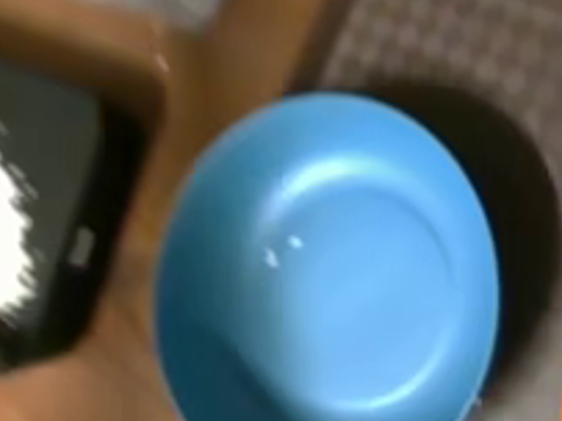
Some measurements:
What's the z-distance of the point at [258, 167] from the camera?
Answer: Approx. 50.0 centimeters
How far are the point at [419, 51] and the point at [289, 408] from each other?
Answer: Approx. 20.8 centimeters
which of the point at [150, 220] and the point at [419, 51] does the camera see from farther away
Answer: The point at [150, 220]
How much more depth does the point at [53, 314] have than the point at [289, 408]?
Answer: Approx. 7.8 centimeters
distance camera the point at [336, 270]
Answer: Approx. 49.8 centimeters
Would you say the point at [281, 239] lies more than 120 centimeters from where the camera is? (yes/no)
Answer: No
